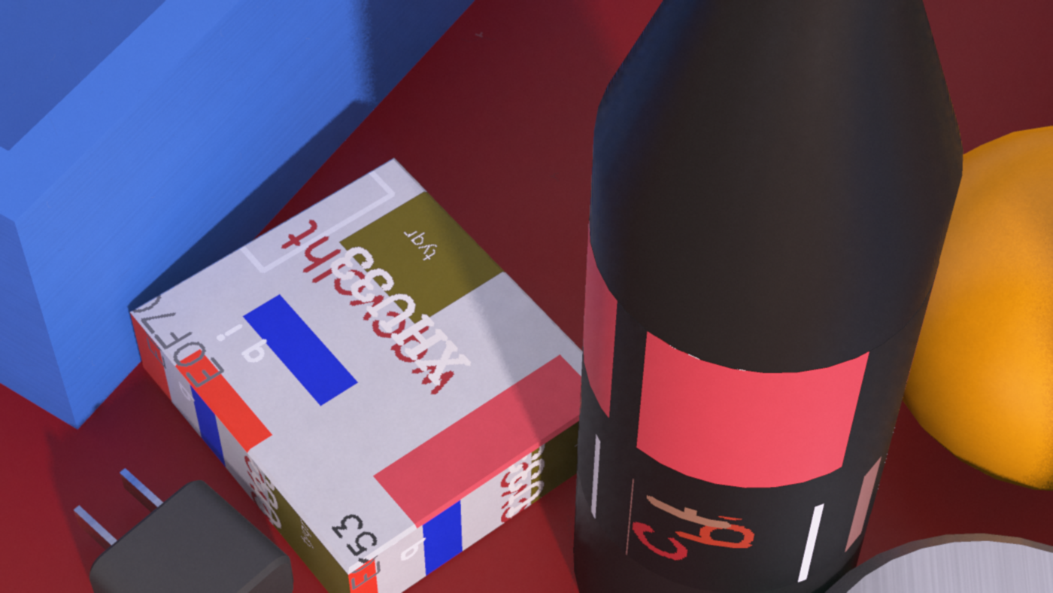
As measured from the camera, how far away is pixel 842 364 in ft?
1.137

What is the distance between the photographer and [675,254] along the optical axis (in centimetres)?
32.9

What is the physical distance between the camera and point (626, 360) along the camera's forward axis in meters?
0.362

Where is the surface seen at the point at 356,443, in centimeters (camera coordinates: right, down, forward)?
(-3.6, 3.1, 44.5)

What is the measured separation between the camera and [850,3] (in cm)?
29.7

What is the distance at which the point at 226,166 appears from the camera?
47.8 cm

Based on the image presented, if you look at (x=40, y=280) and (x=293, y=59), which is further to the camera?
(x=293, y=59)

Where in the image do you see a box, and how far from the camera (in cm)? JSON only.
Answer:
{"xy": [371, 382], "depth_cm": 45.4}

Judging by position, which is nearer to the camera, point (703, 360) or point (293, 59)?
point (703, 360)

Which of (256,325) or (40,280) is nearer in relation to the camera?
(40,280)

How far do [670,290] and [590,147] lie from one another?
190 millimetres

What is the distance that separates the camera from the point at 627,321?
0.353 metres

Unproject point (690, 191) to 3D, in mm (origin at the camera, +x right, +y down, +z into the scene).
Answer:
(25, -16, 323)

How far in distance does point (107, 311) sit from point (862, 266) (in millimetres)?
197

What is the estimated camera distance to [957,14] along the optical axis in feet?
1.808

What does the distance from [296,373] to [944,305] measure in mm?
138

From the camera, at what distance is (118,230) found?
44.9 cm

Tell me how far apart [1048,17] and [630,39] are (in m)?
0.110
